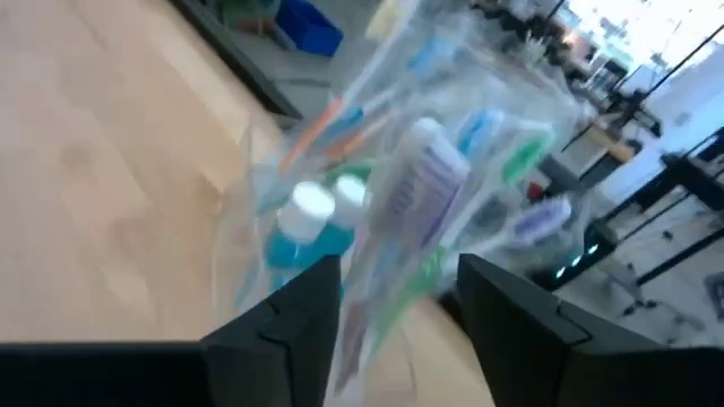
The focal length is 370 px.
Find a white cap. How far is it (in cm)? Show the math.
Position in the image: (306, 214)
Edge pixels: (289, 237), (322, 187)
Size in pixels = √((322 − 289)² + (237 − 187)²) = 60 px
Actual size ≈ 3.0 cm
Depth = focal length × actual size ÷ size in pixels = 370 × 3.0 ÷ 60 = 18.5 cm
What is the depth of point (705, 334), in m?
2.66
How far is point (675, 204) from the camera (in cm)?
253.8
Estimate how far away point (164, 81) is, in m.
0.34
